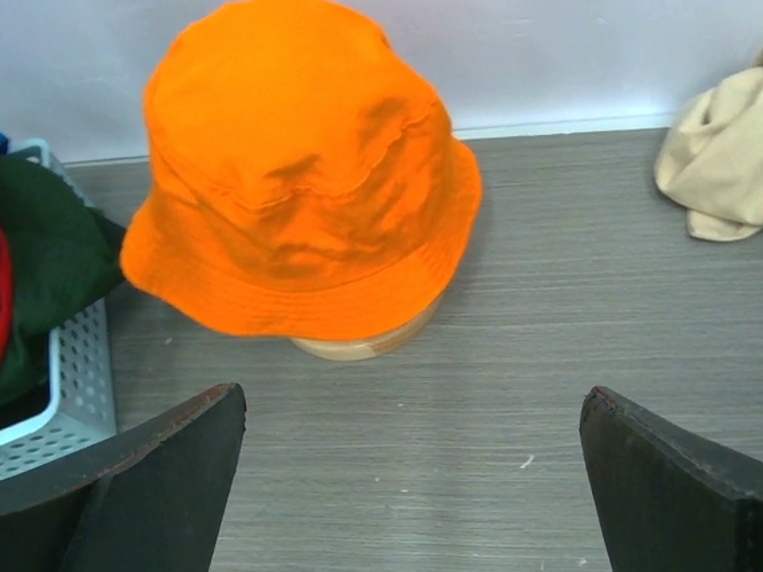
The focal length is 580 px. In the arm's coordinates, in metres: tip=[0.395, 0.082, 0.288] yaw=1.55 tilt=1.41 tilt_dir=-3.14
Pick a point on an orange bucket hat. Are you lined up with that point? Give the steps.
Orange bucket hat: at (298, 233)
Where the gripper would land if lowered straight down: (480, 561)
Offset right in the image ~ -0.081 m
Offset up in the image ~ 0.151 m
Image right, in the arm's axes = (cos(yaw), sin(yaw)) = (cos(1.55), sin(1.55)) = (0.021, 1.000)
Image up, in the arm's axes = (-sin(yaw), cos(yaw)) = (-1.000, 0.021)
Move = offset right * image right + offset up * image up = -0.081 * (0.021, 1.000) + 0.151 * (-1.000, 0.021) = (-0.153, -0.078) m
New position = tip + move = (0.395, 0.082) + (-0.153, -0.078) = (0.242, 0.004) m
Distance to move = sqrt((-0.153)**2 + (-0.078)**2) = 0.172 m
Lined up (within 0.02 m)? 0.172 >= 0.02, so no
